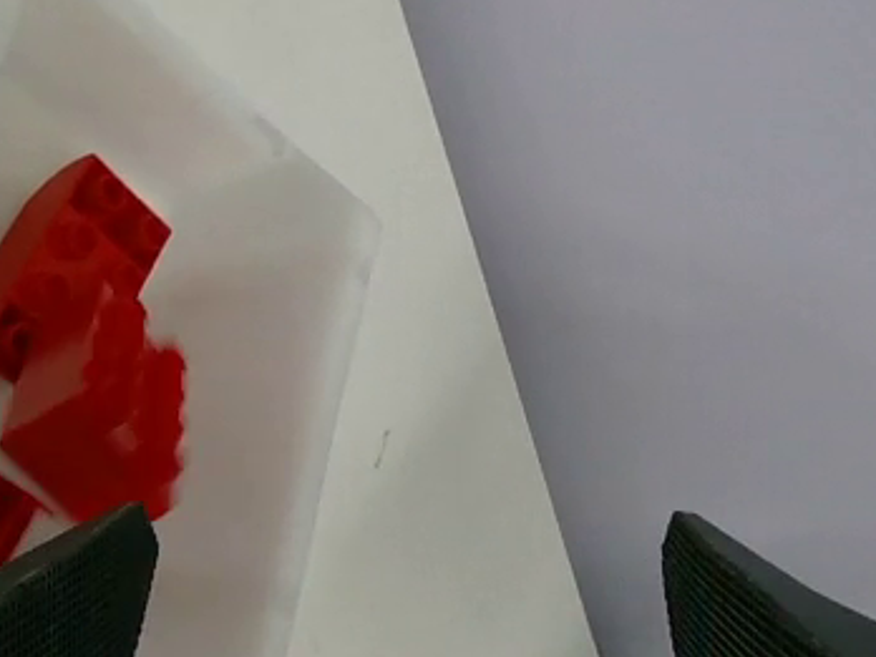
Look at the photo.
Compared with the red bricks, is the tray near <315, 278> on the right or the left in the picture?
right
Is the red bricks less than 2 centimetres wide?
no
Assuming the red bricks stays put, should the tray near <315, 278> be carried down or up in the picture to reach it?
down
